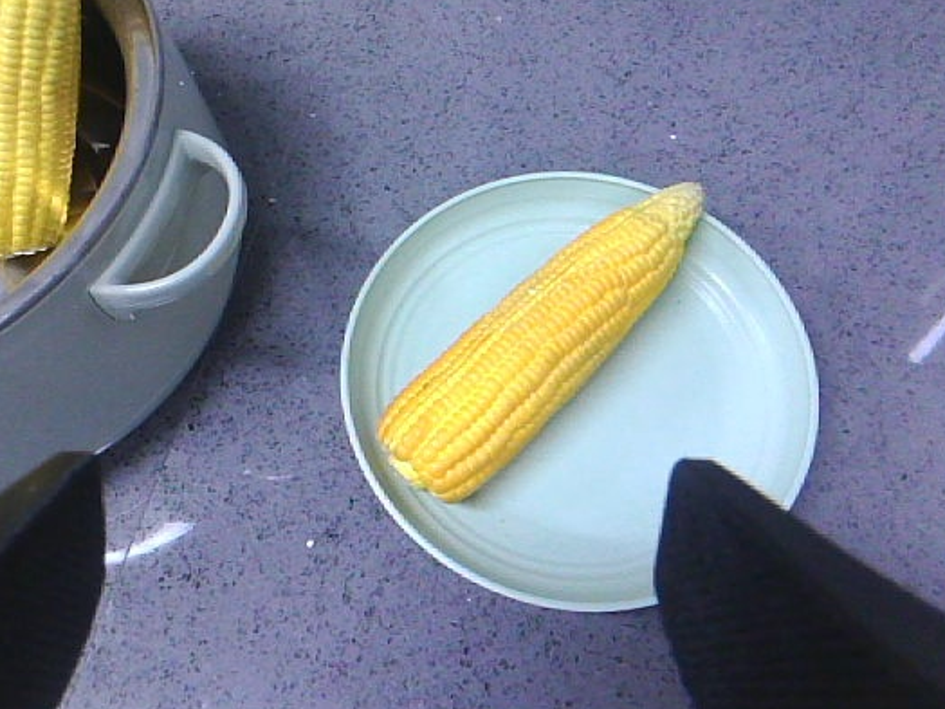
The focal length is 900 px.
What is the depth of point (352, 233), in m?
0.451
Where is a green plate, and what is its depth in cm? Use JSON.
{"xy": [711, 379], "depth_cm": 39.0}
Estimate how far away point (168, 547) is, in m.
0.387
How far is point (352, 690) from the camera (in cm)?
35.6
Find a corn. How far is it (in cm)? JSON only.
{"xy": [471, 412], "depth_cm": 35.2}
